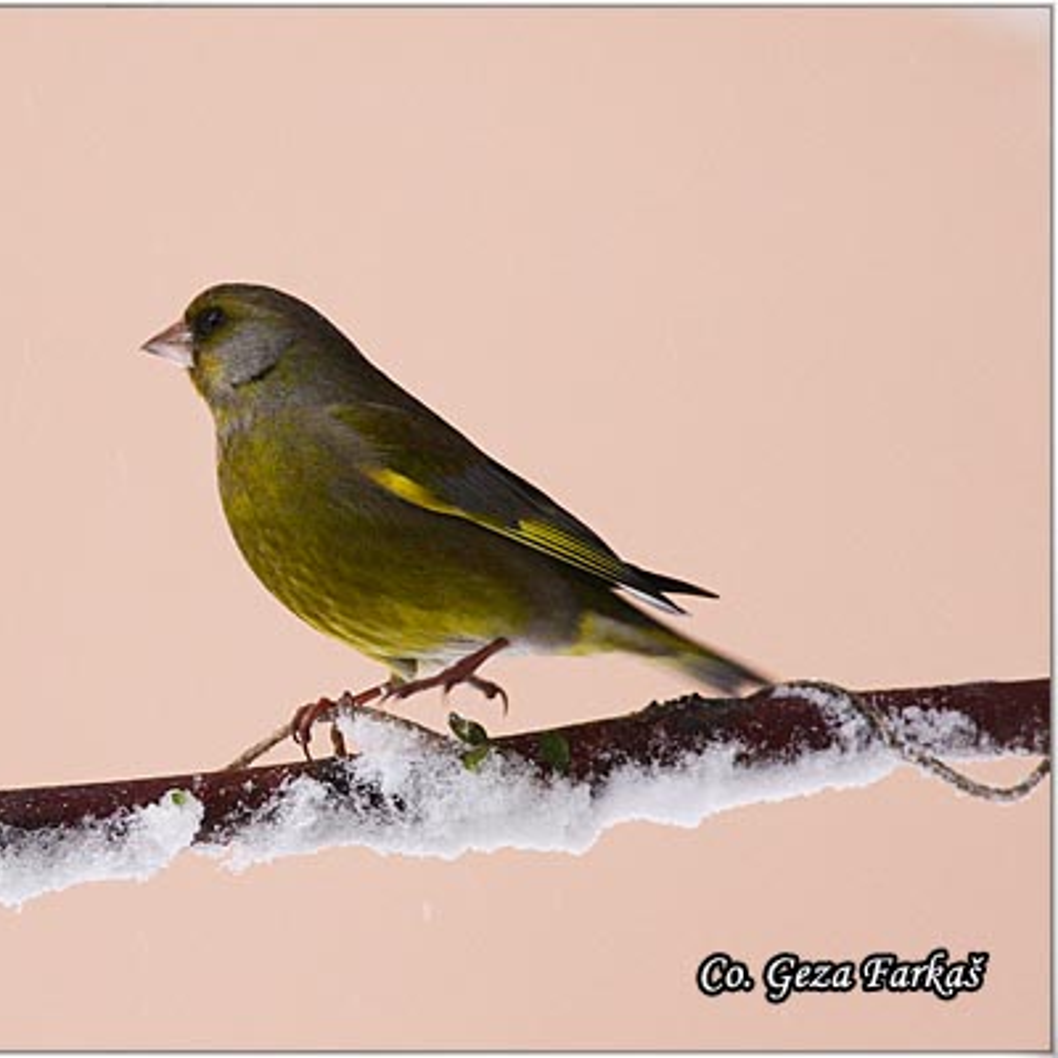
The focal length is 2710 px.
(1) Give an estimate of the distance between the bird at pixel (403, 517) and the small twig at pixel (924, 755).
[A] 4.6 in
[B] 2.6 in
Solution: [A] 4.6 in
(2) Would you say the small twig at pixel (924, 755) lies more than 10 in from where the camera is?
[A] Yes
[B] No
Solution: [A] Yes
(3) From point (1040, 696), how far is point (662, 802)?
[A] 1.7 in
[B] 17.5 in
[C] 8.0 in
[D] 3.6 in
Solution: [D] 3.6 in
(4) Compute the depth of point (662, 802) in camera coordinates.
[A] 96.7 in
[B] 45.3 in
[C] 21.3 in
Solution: [C] 21.3 in
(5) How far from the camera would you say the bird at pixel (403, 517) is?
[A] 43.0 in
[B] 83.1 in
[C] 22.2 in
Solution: [C] 22.2 in
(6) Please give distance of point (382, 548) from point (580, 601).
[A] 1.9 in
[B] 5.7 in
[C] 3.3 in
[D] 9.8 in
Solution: [A] 1.9 in
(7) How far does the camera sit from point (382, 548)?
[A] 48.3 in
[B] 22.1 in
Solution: [B] 22.1 in
